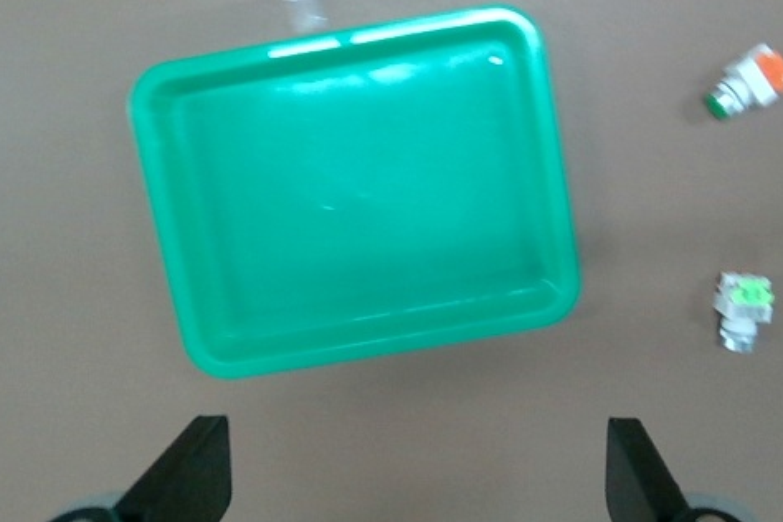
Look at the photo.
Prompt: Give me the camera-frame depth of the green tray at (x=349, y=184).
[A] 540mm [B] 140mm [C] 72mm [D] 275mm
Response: [A] 540mm

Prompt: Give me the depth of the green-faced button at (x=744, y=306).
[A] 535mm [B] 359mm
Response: [A] 535mm

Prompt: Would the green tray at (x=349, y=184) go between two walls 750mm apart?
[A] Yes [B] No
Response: [A] Yes

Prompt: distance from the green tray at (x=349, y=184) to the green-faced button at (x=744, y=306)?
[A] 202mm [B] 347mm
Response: [B] 347mm

